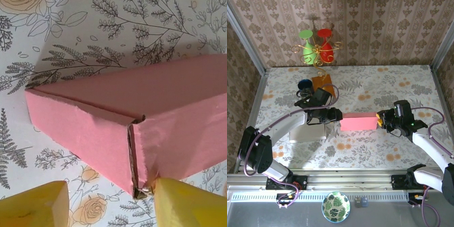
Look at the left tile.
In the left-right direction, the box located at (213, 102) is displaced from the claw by 1.5 inches to the right.
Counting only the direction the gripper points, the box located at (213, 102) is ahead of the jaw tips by 0.8 inches.
